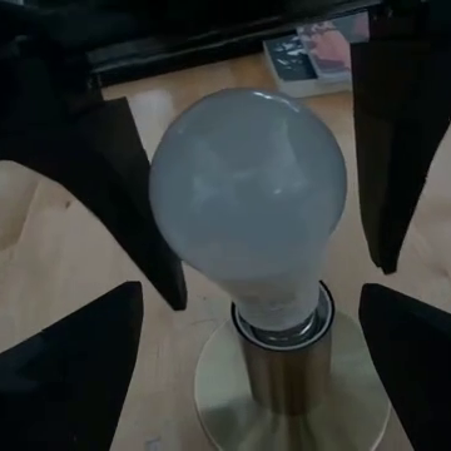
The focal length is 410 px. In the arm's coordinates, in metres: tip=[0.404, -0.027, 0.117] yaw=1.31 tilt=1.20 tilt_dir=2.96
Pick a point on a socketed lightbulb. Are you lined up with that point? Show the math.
Socketed lightbulb: at (248, 189)
Where the gripper would land if lowered straight down: below the image
Offset right in the image: about 0.004 m
Offset up in the image: about 0.018 m
Image right, in the arm's axes = (cos(yaw), sin(yaw)) = (cos(1.31), sin(1.31)) = (0.258, 0.966)
Image up, in the arm's axes = (-sin(yaw), cos(yaw)) = (-0.966, 0.258)
Move = offset right * image right + offset up * image up = 0.004 * (0.258, 0.966) + 0.018 * (-0.966, 0.258) = (-0.016, 0.009) m
New position = tip + move = (0.404, -0.027) + (-0.016, 0.009) = (0.388, -0.018) m
Length of the move = sqrt((-0.016)^2 + 0.009^2) = 0.018 m
Lined up (within 0.02 m)? 0.018 < 0.02, so yes
